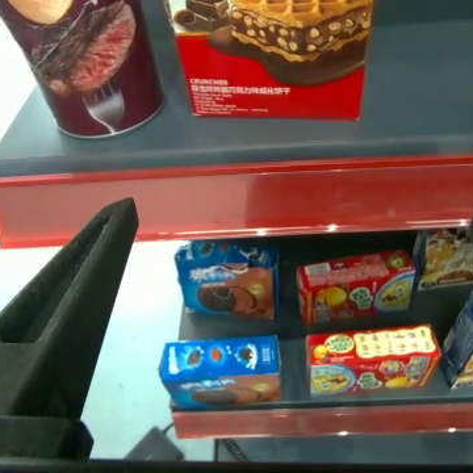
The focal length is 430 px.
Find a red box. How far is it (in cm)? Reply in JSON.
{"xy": [367, 360], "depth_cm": 46.0}
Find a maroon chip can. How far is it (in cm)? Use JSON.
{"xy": [80, 37], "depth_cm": 19.3}
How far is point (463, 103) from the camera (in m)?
0.235
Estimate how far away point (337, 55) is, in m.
0.201
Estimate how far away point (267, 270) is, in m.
0.526
